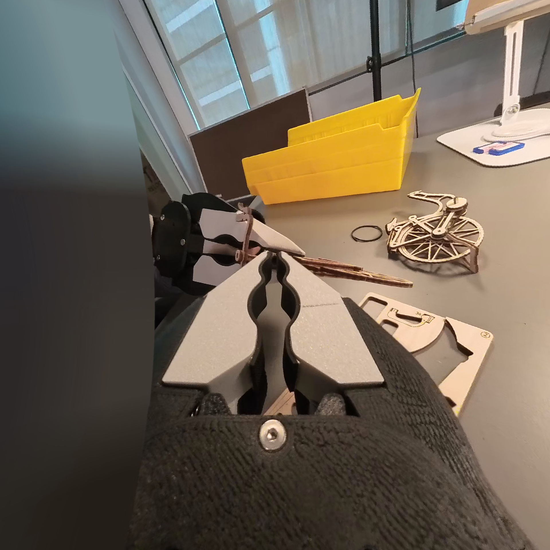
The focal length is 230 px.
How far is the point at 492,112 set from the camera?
1968mm

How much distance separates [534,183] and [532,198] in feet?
0.129

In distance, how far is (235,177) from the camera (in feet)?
9.516

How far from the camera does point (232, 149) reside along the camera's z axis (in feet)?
8.957

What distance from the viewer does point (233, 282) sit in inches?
4.17

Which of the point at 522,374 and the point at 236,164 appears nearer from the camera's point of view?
the point at 522,374

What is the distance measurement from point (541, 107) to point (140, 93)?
10.418 feet

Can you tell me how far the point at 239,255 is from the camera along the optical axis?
0.499 ft

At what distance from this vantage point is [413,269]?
22.8 cm

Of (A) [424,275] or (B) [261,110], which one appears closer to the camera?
(A) [424,275]

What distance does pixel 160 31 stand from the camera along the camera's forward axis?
7.755ft

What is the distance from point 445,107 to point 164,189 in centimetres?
315.9

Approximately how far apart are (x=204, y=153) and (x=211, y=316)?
329.0cm

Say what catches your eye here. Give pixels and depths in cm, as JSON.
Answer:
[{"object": "bare table", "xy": [491, 297], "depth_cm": 18.0}]

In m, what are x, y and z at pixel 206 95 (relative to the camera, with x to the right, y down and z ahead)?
(-0.772, -2.039, 2.617)

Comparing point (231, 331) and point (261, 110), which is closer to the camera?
point (231, 331)

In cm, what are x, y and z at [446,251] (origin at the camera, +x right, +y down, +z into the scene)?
(15.8, -2.2, 21.3)

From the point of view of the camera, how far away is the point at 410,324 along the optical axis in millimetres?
182
